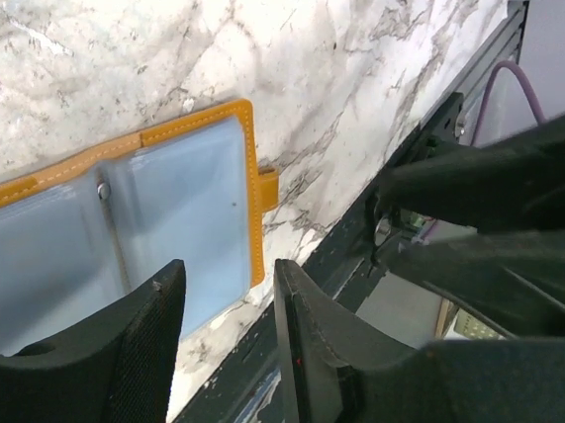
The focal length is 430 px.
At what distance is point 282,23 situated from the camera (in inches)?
8.26

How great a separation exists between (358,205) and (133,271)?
0.222 meters

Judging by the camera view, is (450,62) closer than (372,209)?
No

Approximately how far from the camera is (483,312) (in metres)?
0.165

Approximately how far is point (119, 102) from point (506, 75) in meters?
0.607

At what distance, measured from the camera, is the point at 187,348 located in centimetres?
22.4

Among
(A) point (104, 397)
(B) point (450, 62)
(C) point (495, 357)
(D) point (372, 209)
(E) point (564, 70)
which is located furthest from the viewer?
(E) point (564, 70)

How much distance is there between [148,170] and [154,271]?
0.142 ft

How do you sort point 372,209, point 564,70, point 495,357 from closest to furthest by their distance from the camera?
point 495,357 < point 372,209 < point 564,70

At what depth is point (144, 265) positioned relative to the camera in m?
0.168

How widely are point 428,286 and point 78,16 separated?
0.151 meters

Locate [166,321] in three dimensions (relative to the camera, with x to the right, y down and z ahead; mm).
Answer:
(-31, 30, 113)

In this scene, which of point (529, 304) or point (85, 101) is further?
point (529, 304)

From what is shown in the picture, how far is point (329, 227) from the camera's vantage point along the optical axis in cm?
32.0

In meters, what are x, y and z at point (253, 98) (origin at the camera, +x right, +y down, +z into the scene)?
(-0.014, -0.055, 0.210)

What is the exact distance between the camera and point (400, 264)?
0.511ft

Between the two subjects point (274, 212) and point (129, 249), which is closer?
point (129, 249)

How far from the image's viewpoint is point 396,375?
0.043 metres

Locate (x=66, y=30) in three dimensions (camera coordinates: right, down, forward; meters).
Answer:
(-0.067, -0.057, 0.128)

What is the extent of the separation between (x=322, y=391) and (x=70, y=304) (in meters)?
0.114

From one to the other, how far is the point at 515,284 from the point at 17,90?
0.571 ft

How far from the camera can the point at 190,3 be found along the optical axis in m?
0.163

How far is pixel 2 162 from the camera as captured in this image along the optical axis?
0.124 metres
